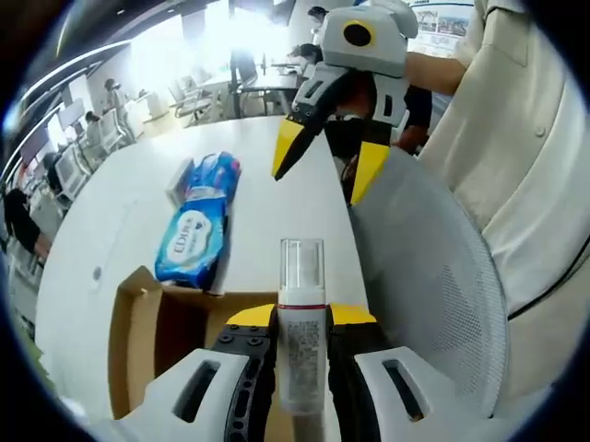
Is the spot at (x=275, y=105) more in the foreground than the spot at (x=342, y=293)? no
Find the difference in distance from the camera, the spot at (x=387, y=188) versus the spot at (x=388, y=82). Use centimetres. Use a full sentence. The spot at (x=387, y=188) is farther from the camera than the spot at (x=388, y=82) by 18.8 centimeters.
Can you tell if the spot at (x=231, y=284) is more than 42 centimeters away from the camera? no
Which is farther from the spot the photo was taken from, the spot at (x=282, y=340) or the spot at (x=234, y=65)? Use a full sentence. Between the spot at (x=282, y=340) and the spot at (x=234, y=65), the object deeper in the scene is the spot at (x=234, y=65).
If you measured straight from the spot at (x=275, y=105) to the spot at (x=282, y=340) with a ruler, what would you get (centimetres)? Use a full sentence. The spot at (x=275, y=105) and the spot at (x=282, y=340) sit about 248.7 centimeters from each other.
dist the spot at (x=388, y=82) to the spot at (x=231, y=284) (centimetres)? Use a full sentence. Measured in 3D, the distance from the spot at (x=388, y=82) to the spot at (x=231, y=284) is 33.4 centimeters.
